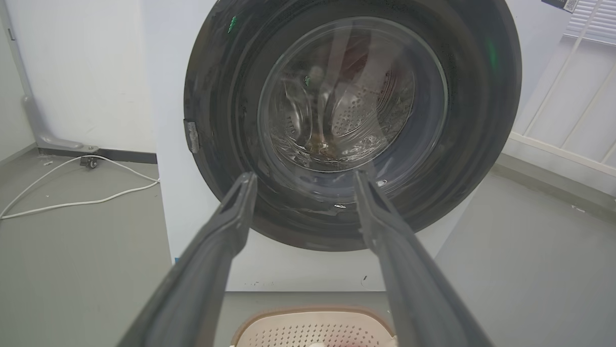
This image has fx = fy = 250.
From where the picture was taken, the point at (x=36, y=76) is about 83.8 cm away.
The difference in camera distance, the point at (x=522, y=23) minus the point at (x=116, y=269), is -29.6 cm.
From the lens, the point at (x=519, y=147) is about 141.2 cm away.
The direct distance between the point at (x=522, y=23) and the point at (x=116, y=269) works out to 100.1 cm.
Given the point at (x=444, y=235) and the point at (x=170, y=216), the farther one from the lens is the point at (x=444, y=235).
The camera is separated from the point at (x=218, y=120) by 34.5 cm.
